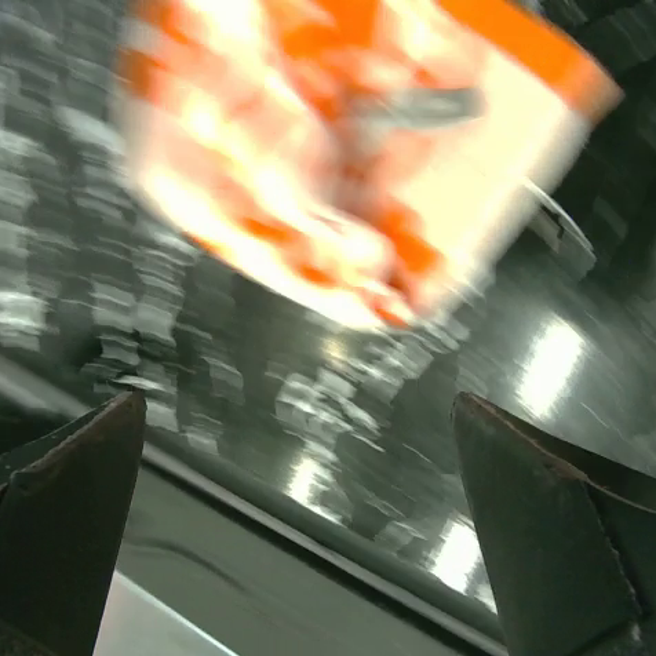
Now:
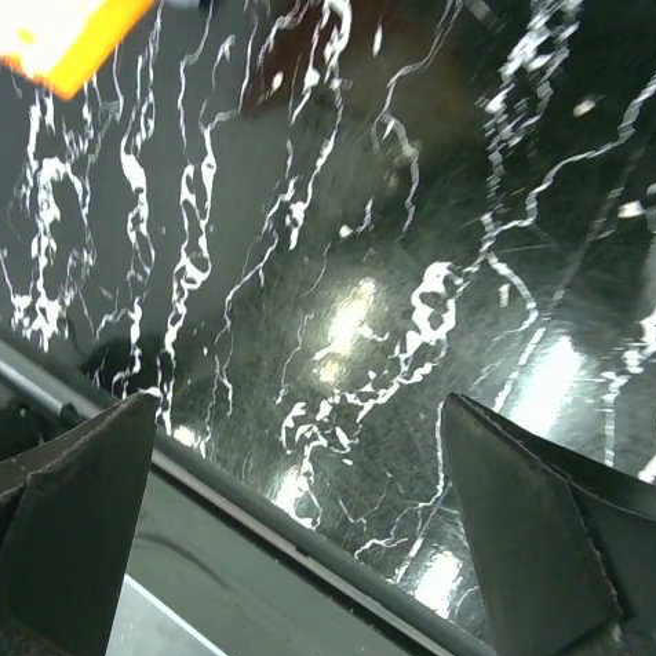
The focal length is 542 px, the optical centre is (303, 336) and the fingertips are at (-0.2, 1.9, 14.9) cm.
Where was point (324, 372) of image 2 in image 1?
[339, 348]
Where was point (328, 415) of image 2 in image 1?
[349, 395]
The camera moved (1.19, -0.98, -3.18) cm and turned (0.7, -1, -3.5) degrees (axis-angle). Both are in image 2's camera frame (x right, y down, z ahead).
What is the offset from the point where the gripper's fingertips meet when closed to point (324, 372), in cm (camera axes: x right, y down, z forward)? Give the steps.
Match in image 1: (339, 348)
Lens distortion: small
With the camera's turn undone = (339, 348) rotated by (-0.7, 1, 3.5) degrees = (348, 357)
Disparity in x = 348 − 324 = 24 px
Pixels from centre = 348 − 303 = 45 px
Depth = (focal length × move right − pixels from centre × move ahead) / disparity = (542 × 1.19 − 45 × (-3.18)) / 24 = (644.98 − (-143.1)) / 24 = 788.08 / 24 = 32.8 cm
Right of the camera = (x − centre x) × depth / focal length = (324 − 303) × 32.8 / 542 = 1.3 cm
Down from the camera = (y − centre y) × depth / focal length = (372 − 336) × 32.8 / 542 = 2.2 cm
From the fingertips = (right, down, depth) − fingertips = (1.3, 2.2, 32.8) − (-0.2, 1.9, 14.9) = (1.5, 0.3, 17.9) cm
Between the fingers? no
